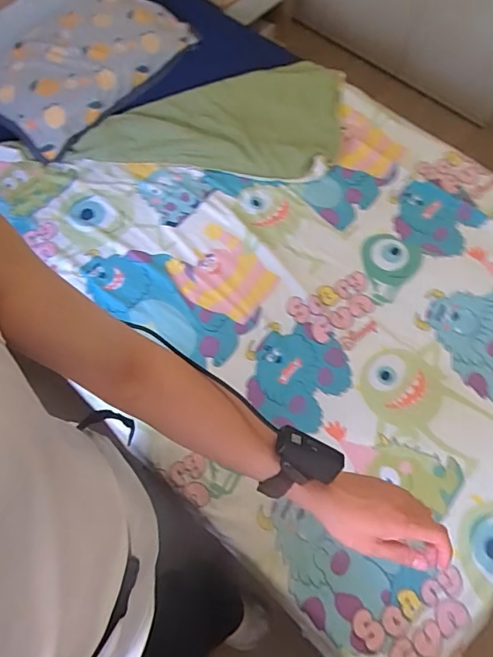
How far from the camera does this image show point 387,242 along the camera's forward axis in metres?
1.308

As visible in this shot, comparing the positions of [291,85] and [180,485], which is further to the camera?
[291,85]

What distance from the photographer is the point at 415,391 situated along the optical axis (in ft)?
3.777

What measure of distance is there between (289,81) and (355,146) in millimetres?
294

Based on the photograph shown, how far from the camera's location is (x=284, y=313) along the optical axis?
1.228m

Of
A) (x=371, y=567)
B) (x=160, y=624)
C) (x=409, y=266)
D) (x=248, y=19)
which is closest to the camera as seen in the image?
(x=371, y=567)

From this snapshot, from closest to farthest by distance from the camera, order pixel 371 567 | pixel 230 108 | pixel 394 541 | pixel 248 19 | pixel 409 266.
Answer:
pixel 394 541 < pixel 371 567 < pixel 409 266 < pixel 230 108 < pixel 248 19

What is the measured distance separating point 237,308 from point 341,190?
47.9 cm

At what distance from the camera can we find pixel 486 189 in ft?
4.507

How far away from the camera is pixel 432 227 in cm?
132.6

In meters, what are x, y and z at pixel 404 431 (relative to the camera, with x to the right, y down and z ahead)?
(0.352, 0.227, 1.115)

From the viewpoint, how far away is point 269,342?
119.4 centimetres

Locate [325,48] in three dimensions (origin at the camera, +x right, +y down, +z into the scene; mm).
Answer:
(403, -1422, 2418)

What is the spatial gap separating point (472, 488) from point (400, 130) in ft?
3.431

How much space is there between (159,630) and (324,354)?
0.709 m

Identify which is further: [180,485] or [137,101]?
[137,101]

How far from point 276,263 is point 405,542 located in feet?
2.798

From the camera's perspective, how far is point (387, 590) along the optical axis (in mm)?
993

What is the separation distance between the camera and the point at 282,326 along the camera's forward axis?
3.978 feet

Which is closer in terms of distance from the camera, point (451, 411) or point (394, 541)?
point (394, 541)

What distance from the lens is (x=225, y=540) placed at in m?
1.055

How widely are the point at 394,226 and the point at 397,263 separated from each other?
0.125 m

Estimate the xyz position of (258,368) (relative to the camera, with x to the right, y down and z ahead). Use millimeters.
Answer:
(28, 93, 1173)
